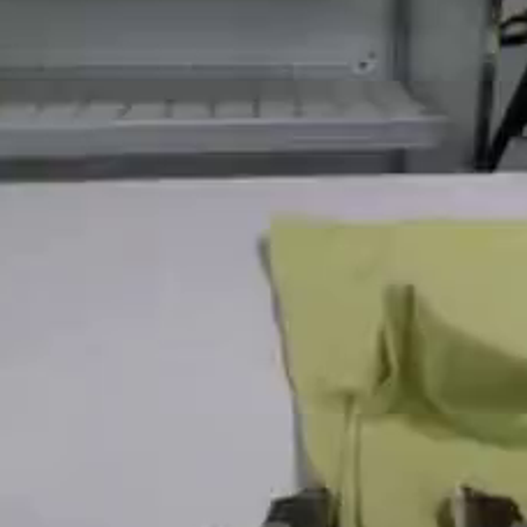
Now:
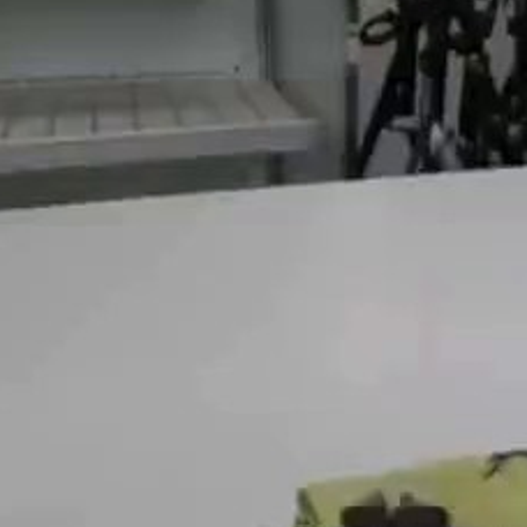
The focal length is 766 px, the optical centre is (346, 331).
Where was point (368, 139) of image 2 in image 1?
[497, 145]
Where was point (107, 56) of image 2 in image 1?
[234, 47]
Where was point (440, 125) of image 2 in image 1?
out of view
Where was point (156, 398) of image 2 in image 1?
[242, 403]
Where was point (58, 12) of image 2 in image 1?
[190, 1]
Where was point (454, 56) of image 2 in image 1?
out of view
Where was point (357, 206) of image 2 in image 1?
[492, 203]
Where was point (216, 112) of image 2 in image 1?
[339, 105]
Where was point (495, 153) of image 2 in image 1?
out of view
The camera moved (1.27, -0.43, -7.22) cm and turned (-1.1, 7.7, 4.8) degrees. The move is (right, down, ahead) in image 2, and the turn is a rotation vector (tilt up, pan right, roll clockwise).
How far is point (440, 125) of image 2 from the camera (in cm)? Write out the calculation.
Match in image 1: out of view, so can't triangulate
Depth by eye ≈ 124.1 cm
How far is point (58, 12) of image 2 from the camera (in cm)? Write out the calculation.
Match in image 1: (190, 1)
Lens distortion: small
Without the rotation = (190, 1) rotated by (1.1, -7.7, -4.8) degrees = (48, -11)
Shift in y = -11 − 12 = -23 px
Pixels from centre = -11 − 331 = -342 px
Depth = (focal length × move down − pixels from centre × move ahead) ÷ shift = (766 × (-0.43) − (-342) × (-7.22)) ÷ (-23) = (-329.38 − 2469.24) ÷ (-23) = -2798.62 ÷ (-23) = 121.7 cm
